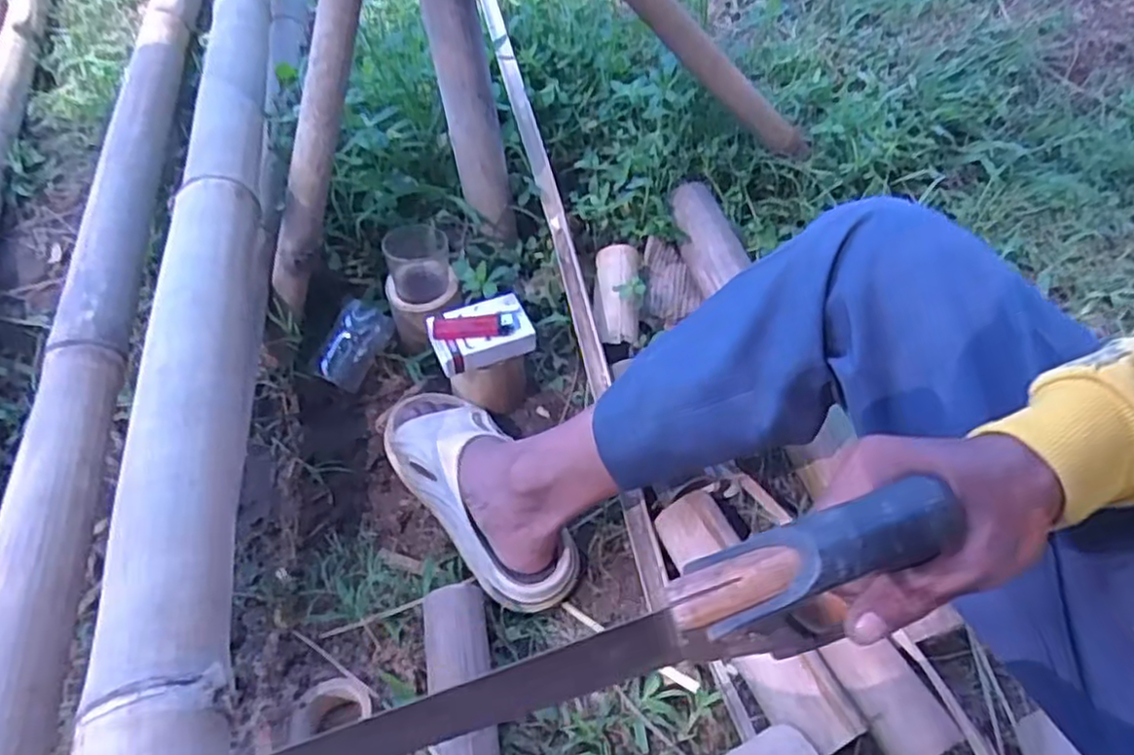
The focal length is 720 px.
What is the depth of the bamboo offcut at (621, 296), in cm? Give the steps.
Edges: (621, 243), (614, 347)
True size ≈ 12.4 cm
Size in the image = √((621 - 614)² + (347 - 243)²) = 104 px
Distance from the camera = focal length · true size / size in the image = 720 · 12.4 / 104 = 85.8 cm
